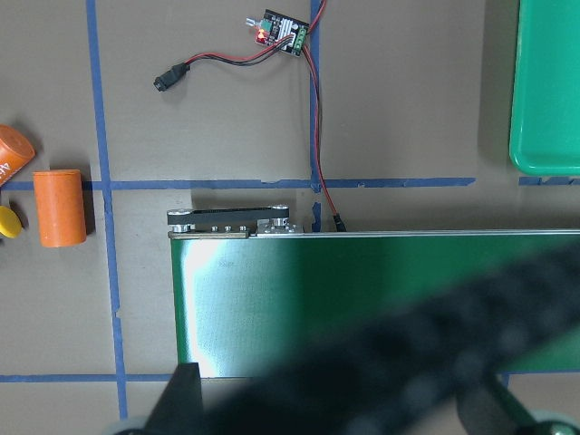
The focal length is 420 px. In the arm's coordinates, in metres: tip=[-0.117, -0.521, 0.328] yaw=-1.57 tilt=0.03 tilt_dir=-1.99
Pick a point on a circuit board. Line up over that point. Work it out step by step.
Circuit board: at (276, 26)
Where the gripper would land: (299, 243)
Error right in the image ≈ -0.017 m
Error up in the image ≈ 0.225 m
Image right, in the arm's axes = (cos(yaw), sin(yaw)) = (cos(-1.57), sin(-1.57)) = (0.001, -1.000)
Image up, in the arm's axes = (-sin(yaw), cos(yaw)) = (1.000, 0.001)
Move = error right × image right + error up × image up = -0.017 × (0.001, -1.000) + 0.225 × (1.000, 0.001) = (0.225, 0.017) m
New position = tip + move = (-0.117, -0.521) + (0.225, 0.017) = (0.108, -0.504) m
Length of the move = √(0.225² + 0.017²) = 0.226 m
Already lined up (within 0.02 m)? 0.226 ≥ 0.02, so no
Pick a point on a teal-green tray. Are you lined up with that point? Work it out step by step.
Teal-green tray: at (545, 138)
Where the gripper would land: (299, 243)
Error right in the image ≈ 0.286 m
Error up in the image ≈ 0.103 m
Image right, in the arm's axes = (cos(yaw), sin(yaw)) = (cos(-1.57), sin(-1.57)) = (0.001, -1.000)
Image up, in the arm's axes = (-sin(yaw), cos(yaw)) = (1.000, 0.001)
Move = error right × image right + error up × image up = 0.286 × (0.001, -1.000) + 0.103 × (1.000, 0.001) = (0.103, -0.286) m
New position = tip + move = (-0.117, -0.521) + (0.103, -0.286) = (-0.014, -0.807) m
Length of the move = √(0.103² + (-0.286)²) = 0.304 m
Lined up (within 0.02 m)? 0.304 ≥ 0.02, so no
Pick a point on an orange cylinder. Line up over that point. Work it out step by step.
Orange cylinder: at (57, 188)
Where the gripper would land: (299, 243)
Error right in the image ≈ -0.254 m
Error up in the image ≈ 0.059 m
Image right, in the arm's axes = (cos(yaw), sin(yaw)) = (cos(-1.57), sin(-1.57)) = (0.001, -1.000)
Image up, in the arm's axes = (-sin(yaw), cos(yaw)) = (1.000, 0.001)
Move = error right × image right + error up × image up = -0.254 × (0.001, -1.000) + 0.059 × (1.000, 0.001) = (0.059, 0.254) m
New position = tip + move = (-0.117, -0.521) + (0.059, 0.254) = (-0.058, -0.267) m
Length of the move = √(0.059² + 0.254²) = 0.261 m
Already lined up (within 0.02 m)? 0.261 ≥ 0.02, so no
